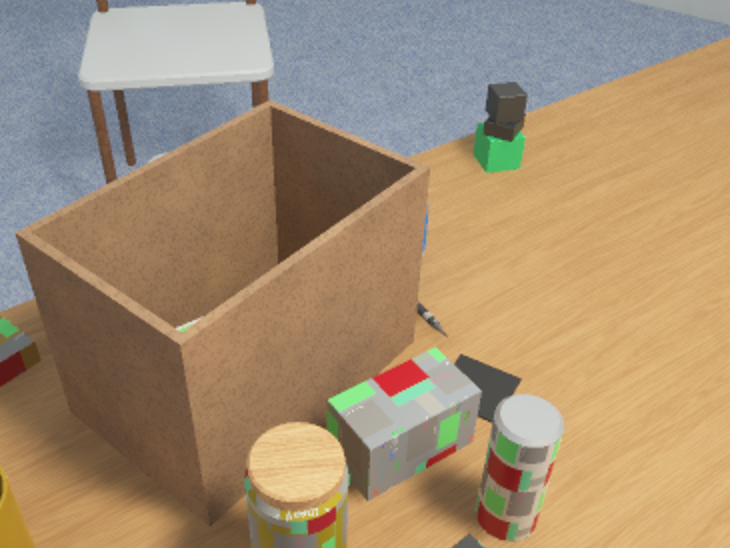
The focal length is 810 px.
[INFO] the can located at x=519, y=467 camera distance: 63 centimeters
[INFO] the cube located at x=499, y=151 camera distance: 112 centimeters
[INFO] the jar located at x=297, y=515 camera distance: 56 centimeters
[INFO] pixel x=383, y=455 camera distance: 69 centimeters
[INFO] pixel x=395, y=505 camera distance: 72 centimeters
